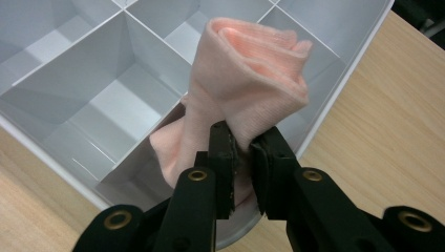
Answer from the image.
**Question:** How far does the spot at pixel (319, 118) lie from the point of view of this shot?
**Answer:** 109 millimetres

**Question:** From the camera, how far is the spot at pixel (189, 170)?
**Answer:** 70 millimetres

**Question:** Could you estimate how far the spot at pixel (24, 59) is from the camera?
**Answer:** 161 millimetres

**Question:** i need the depth for the divided tray at (79, 88)
**Answer:** 145 millimetres

**Question:** Need the closer of the spot at pixel (60, 173) and the spot at pixel (359, 172) to the camera.
**Answer:** the spot at pixel (60, 173)

